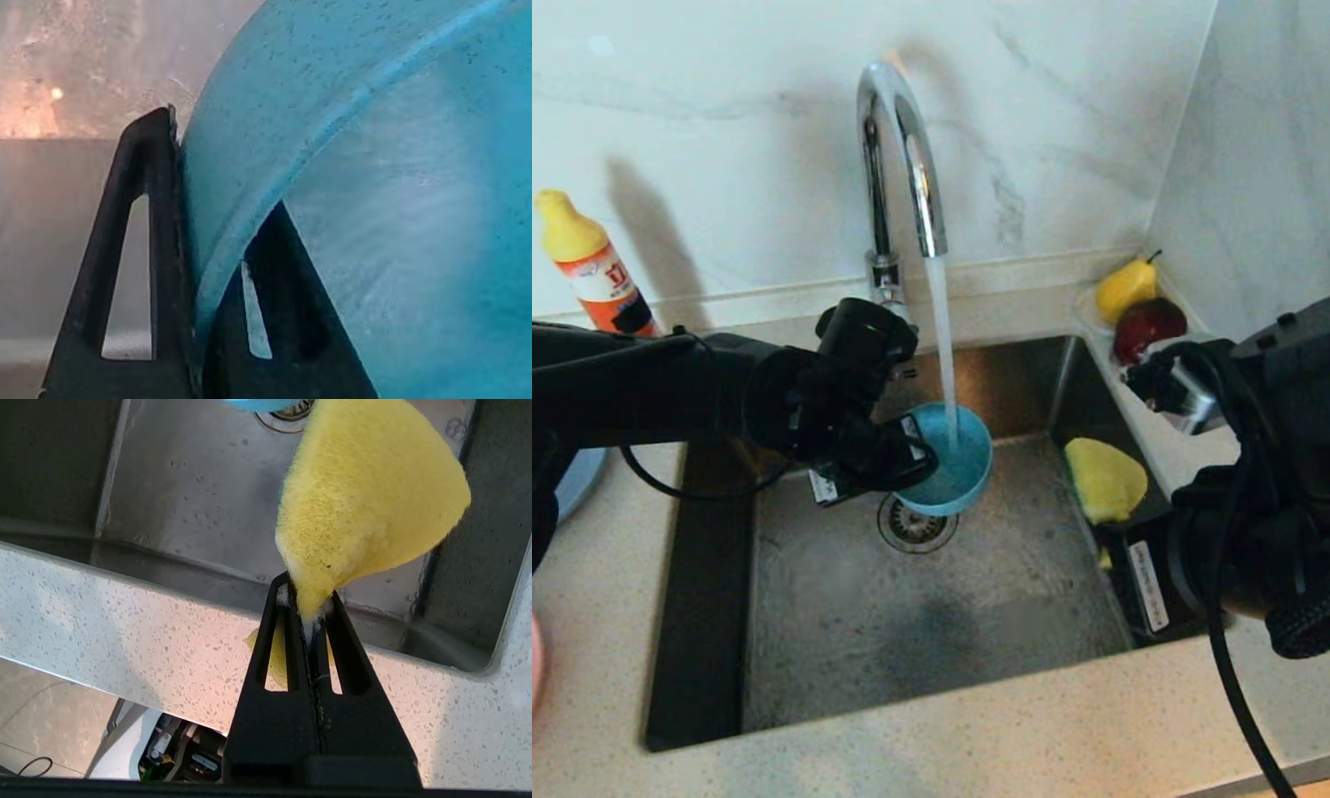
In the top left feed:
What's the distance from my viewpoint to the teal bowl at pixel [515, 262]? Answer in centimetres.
16.8
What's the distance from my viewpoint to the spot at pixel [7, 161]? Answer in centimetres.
34.1
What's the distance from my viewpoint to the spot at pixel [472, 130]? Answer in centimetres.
15.8
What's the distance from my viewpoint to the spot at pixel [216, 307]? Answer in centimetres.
9.1
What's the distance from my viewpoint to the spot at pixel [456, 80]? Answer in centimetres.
15.1
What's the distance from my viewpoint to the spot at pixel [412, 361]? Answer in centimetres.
16.8
